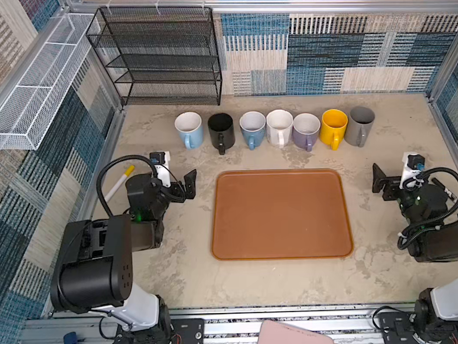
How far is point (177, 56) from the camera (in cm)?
113.3
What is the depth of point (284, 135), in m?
0.993
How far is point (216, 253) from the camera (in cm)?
86.2
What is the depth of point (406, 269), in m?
0.845
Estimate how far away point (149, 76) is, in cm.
119.7
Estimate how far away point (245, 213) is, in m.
0.944
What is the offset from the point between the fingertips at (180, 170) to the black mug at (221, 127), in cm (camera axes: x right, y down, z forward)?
10.6, -12.3, 7.8
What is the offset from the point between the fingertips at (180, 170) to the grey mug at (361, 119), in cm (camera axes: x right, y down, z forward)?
54.1, -15.0, 6.8
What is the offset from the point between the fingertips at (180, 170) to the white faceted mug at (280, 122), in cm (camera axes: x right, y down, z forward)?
29.1, -13.8, 11.1
